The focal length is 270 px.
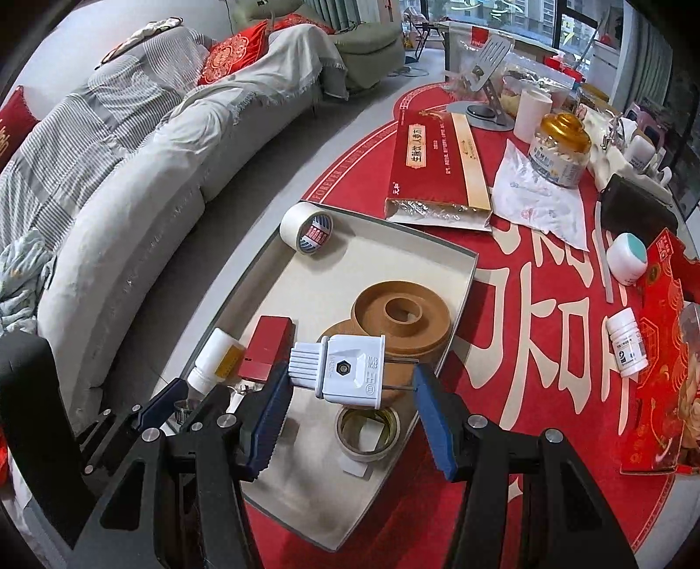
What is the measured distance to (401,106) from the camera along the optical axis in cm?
61.5

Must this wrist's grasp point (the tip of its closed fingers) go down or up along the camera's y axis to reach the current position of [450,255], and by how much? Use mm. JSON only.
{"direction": "up", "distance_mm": 80}

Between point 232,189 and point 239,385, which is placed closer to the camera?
point 239,385

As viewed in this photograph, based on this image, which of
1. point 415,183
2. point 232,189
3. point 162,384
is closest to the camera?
point 415,183

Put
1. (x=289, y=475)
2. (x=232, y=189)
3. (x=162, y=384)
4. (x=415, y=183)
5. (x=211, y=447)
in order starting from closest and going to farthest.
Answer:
(x=211, y=447) < (x=289, y=475) < (x=415, y=183) < (x=162, y=384) < (x=232, y=189)

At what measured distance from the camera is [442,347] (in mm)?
203

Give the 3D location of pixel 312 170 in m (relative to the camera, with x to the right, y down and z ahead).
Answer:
(-0.178, -0.561, 1.069)

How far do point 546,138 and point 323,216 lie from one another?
1.163ft

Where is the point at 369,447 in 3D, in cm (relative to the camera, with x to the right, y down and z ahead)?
(1.3, 12.0, 19.6)

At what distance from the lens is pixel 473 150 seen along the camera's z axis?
0.327 m

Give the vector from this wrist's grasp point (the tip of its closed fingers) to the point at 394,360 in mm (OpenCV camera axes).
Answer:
(28, 6, 57)

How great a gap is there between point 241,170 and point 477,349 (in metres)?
1.292

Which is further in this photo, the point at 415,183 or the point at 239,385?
the point at 415,183

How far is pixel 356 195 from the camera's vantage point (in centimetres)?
33.9

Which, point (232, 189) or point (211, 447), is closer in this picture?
point (211, 447)

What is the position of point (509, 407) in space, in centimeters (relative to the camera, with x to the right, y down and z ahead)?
(14.0, 9.6, 19.9)

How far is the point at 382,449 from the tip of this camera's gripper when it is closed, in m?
0.083

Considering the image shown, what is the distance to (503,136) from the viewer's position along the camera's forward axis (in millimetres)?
381

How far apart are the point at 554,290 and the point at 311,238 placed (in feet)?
0.923

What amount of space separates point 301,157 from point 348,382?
1.255 meters

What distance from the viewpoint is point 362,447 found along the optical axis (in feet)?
0.647

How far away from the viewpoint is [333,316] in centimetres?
25.4

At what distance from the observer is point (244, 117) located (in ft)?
2.534

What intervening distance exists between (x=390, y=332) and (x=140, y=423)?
19.1 centimetres

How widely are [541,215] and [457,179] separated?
12.6 centimetres

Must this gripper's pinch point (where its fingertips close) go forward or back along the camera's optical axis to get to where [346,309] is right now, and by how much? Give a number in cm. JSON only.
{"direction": "forward", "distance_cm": 12.5}

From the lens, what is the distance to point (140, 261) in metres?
0.623
